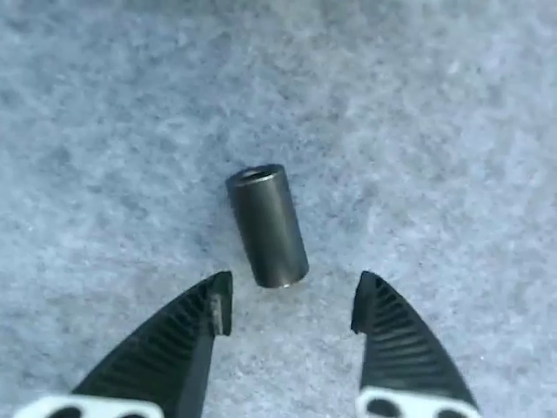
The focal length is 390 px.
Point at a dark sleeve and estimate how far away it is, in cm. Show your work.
Location: (267, 225)
Endpoints: (252, 167), (283, 286)
Apparent span = √((283 - 252)² + (286 - 167)²) = 123 px
Actual span ≈ 3.8 cm
Distance = focal length · actual span / apparent span = 390 · 3.8 / 123 = 12.0 cm
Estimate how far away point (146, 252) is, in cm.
13.2
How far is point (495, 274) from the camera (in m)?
0.139
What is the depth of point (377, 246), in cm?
13.4
